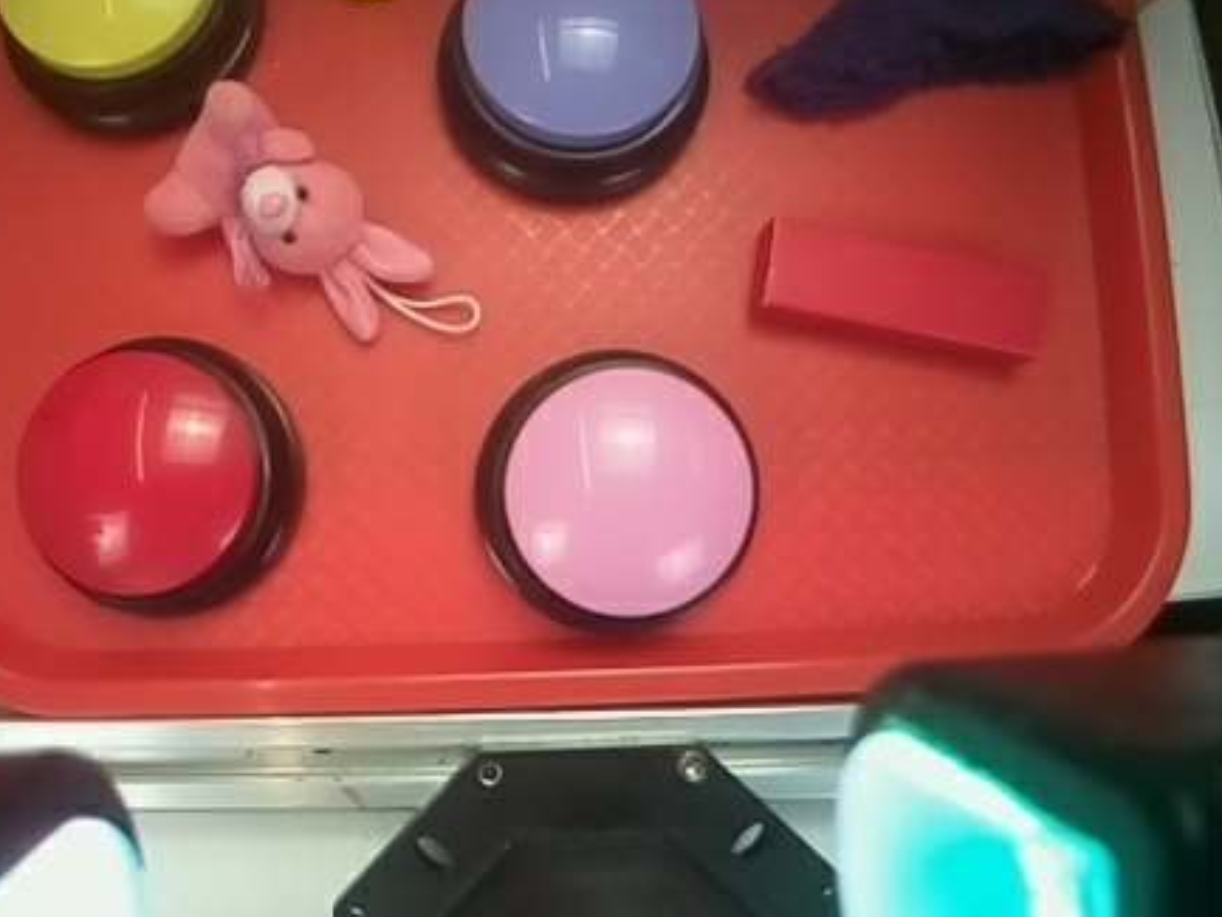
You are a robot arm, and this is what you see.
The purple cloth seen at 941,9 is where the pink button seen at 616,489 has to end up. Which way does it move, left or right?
right
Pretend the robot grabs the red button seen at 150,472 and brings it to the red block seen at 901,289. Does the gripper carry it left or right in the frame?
right
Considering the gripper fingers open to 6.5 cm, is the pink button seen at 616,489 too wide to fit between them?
Yes.
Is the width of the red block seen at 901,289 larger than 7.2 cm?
No.
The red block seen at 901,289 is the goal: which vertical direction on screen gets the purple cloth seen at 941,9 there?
down
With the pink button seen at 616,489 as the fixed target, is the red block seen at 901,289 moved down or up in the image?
down
